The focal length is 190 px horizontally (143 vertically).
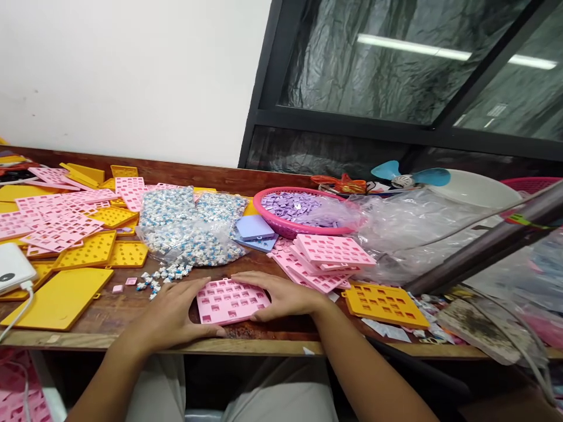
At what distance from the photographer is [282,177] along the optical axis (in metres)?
0.819

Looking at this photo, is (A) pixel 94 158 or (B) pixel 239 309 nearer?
(B) pixel 239 309

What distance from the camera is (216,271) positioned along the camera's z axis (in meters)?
0.422

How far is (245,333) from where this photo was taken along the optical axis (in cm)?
31.9

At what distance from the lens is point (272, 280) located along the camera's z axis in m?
0.350

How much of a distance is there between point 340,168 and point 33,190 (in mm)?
1264

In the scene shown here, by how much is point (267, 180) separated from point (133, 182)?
556 millimetres

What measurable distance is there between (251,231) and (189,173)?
44.4 centimetres

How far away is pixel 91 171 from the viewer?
553mm

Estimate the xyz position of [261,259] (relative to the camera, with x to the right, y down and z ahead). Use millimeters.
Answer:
(-57, 175, 507)

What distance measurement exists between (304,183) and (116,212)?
763 millimetres

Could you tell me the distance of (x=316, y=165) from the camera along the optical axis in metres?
1.005

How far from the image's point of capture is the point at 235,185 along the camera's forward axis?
80.7cm

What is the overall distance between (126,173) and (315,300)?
863mm

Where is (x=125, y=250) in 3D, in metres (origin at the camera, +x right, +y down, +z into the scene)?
(-0.391, 0.134, 0.384)

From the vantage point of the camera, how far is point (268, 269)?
1.577 ft

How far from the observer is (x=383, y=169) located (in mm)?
946

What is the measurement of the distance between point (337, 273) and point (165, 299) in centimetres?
37.1

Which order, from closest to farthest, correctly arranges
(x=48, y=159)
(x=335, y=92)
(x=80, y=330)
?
1. (x=80, y=330)
2. (x=48, y=159)
3. (x=335, y=92)

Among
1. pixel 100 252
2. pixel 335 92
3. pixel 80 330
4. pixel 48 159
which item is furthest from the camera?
pixel 335 92

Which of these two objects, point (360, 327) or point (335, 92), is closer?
point (360, 327)

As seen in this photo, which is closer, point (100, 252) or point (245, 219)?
point (100, 252)

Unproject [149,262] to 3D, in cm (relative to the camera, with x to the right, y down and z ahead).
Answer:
(-31.2, 16.7, 37.9)
